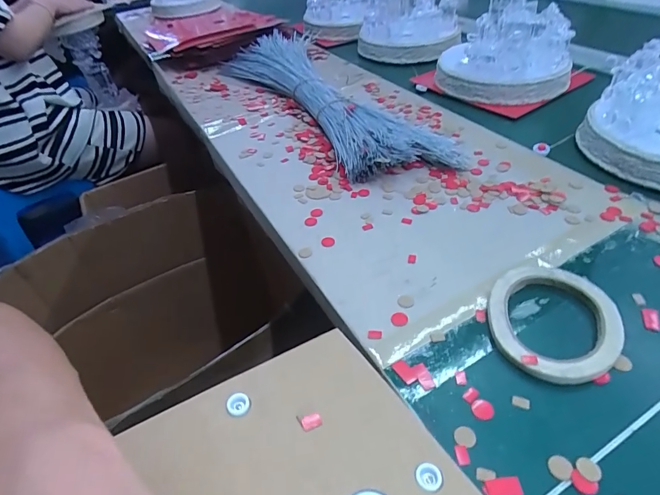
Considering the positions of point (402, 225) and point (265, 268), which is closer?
point (402, 225)

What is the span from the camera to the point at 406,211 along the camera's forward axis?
1.437 ft

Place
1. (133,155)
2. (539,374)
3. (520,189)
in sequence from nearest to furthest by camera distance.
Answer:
(539,374)
(520,189)
(133,155)

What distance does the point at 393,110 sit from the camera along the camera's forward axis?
2.055 feet

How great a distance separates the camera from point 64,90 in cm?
113.7

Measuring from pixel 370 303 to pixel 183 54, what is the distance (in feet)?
2.512

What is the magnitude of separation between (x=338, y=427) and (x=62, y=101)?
123.5 centimetres

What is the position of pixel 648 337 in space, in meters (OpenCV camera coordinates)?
(0.243, 0.069, 0.305)

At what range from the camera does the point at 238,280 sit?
1.006 m

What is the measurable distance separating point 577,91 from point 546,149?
9.05 inches

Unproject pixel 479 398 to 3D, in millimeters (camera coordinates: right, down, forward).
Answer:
(104, 106, 279)

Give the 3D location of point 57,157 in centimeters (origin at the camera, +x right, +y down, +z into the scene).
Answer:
(-75.3, -25.0, 110.5)

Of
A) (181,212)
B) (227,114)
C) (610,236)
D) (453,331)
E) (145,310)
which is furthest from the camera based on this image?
(145,310)

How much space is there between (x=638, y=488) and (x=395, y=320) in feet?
0.586

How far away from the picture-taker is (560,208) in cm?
42.0

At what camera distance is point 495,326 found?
31.4cm

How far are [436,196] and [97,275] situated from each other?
81.7cm

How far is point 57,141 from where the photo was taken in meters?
1.098

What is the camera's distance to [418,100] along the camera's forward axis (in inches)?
25.29

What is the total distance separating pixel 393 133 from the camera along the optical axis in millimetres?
503

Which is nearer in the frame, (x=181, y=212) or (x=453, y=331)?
(x=453, y=331)

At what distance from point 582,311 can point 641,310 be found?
0.155ft

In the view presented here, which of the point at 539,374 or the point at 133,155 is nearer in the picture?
the point at 539,374
